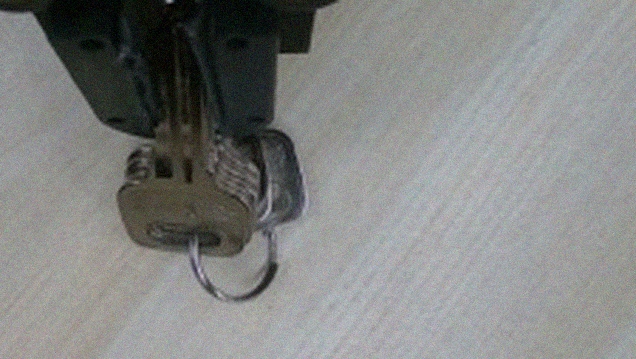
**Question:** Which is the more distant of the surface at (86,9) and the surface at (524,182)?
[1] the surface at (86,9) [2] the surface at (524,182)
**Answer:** [2]

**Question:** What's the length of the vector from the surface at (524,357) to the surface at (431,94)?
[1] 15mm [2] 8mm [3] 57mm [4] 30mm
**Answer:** [3]

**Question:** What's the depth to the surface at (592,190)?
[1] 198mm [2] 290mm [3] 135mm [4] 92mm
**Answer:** [3]

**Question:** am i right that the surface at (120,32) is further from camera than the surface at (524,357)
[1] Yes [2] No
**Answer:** [2]

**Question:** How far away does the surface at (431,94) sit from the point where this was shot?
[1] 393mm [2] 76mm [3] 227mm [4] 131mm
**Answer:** [4]

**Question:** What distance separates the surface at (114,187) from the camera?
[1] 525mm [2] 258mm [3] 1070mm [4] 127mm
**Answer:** [4]

